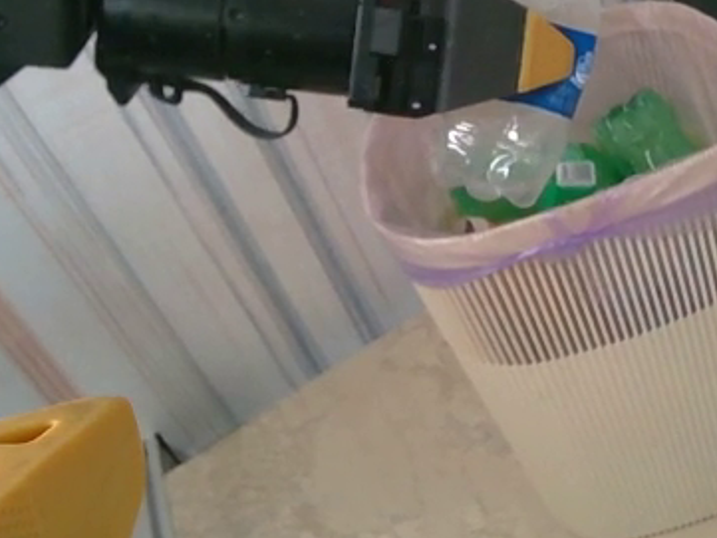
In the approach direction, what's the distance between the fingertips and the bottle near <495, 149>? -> 27.2 centimeters
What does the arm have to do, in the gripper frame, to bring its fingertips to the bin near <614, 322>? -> 8.1 centimeters to the right, 20.9 centimeters down and 28.1 centimeters forward
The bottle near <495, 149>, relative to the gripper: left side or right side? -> right
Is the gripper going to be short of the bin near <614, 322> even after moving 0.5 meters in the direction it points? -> no
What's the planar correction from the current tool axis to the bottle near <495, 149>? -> 1.2 centimeters to the right and 9.7 centimeters down
